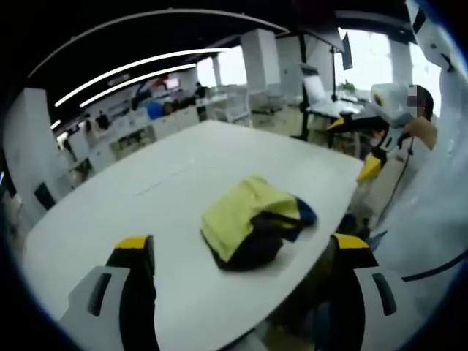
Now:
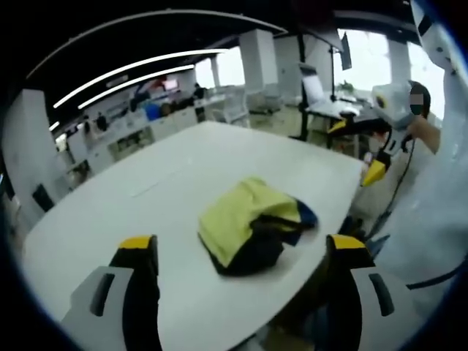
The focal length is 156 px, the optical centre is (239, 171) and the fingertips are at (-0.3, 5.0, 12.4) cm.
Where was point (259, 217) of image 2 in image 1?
[261, 214]
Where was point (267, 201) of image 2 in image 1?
[268, 199]
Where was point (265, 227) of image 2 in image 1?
[266, 224]
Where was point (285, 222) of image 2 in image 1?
[286, 219]
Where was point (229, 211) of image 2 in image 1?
[232, 209]
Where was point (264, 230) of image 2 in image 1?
[265, 227]
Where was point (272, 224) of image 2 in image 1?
[273, 221]
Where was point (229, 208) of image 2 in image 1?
[231, 205]
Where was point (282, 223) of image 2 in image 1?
[283, 220]
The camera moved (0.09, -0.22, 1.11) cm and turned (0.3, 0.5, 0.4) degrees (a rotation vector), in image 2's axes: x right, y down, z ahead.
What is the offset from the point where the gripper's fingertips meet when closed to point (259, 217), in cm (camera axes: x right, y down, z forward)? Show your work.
Match in image 1: (261, 214)
Lens distortion: small
Corrected for the turn = (261, 214) rotated by (-0.3, -0.5, -0.4) degrees = (260, 215)
Parallax in y = 215 - 217 = -2 px, too small to triangulate
Estimated depth ≈ 29.3 cm
Right of the camera ≈ 3.9 cm
Down from the camera ≈ 9.0 cm
From the fingertips = (right, down, depth) - fingertips = (3.9, 9.0, 29.3) - (-0.3, 5.0, 12.4) = (4.2, 4.0, 16.9) cm
Would the fingertips close on that exact spot? no
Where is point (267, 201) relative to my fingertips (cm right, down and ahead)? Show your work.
Match in image 1: (268, 199)
Lens distortion: small
Corrected for the turn = (268, 199) rotated by (-0.3, -0.5, -0.4) degrees = (267, 200)
Parallax in y = 200 - 201 = -1 px, too small to triangulate
Estimated depth ≈ 36.8 cm
Right of the camera = (x - centre x) * depth / focal length = (267 - 239) * 36.8 / 156 = 6.6 cm
Down from the camera = (y - centre y) * depth / focal length = (201 - 171) * 36.8 / 156 = 7.1 cm
From the fingertips = (right, down, depth) - fingertips = (6.6, 7.1, 36.8) - (-0.3, 5.0, 12.4) = (6.9, 2.1, 24.4) cm
Would the fingertips close on that exact spot? no
